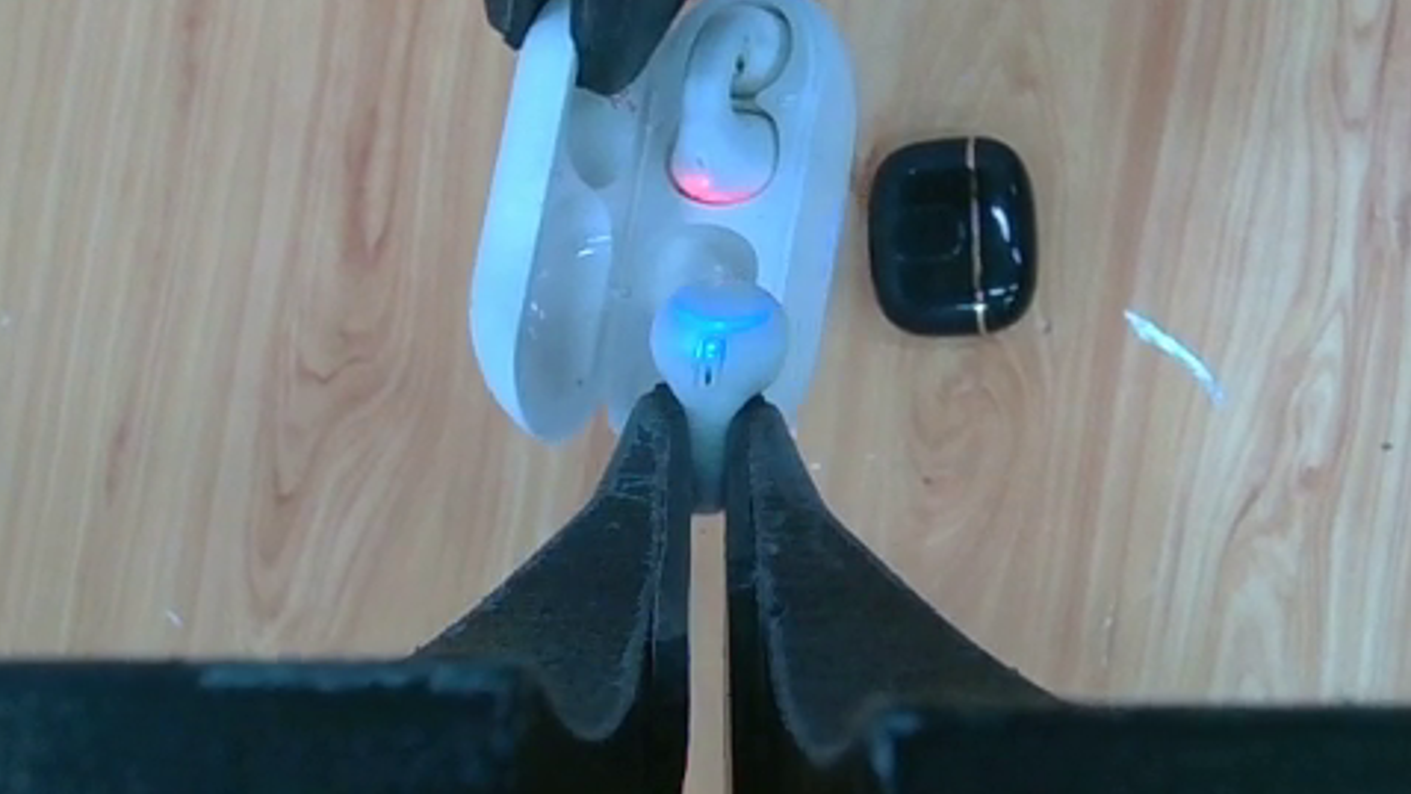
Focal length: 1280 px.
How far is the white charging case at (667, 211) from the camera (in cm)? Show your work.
Actual size ≈ 4.6 cm
Opposite edges: (495, 178), (837, 244)
Size in the image = √((837 - 495)² + (244 - 178)²) = 348 px
Distance from the camera = focal length × actual size / size in the image = 1280 × 4.6 / 348 = 16.9 cm
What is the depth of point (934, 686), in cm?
7.3
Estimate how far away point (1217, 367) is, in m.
0.336
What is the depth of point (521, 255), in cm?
15.8
